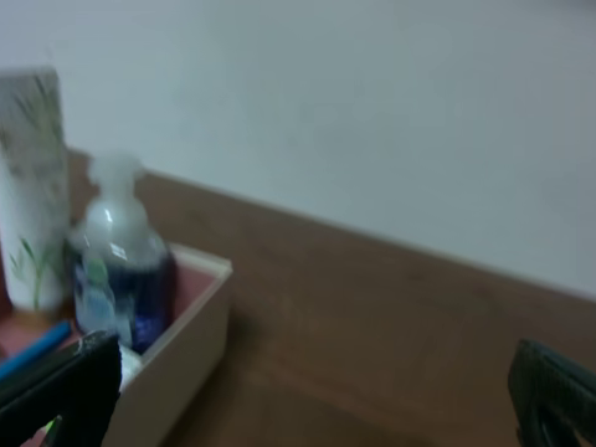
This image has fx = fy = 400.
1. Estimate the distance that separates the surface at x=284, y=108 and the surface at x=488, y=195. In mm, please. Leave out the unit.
317
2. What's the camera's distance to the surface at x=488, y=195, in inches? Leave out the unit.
21.5
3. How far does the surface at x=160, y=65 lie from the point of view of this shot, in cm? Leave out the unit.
64.8
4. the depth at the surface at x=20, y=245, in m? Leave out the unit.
0.307
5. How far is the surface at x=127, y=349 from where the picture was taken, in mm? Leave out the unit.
323
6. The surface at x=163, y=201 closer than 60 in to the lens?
Yes
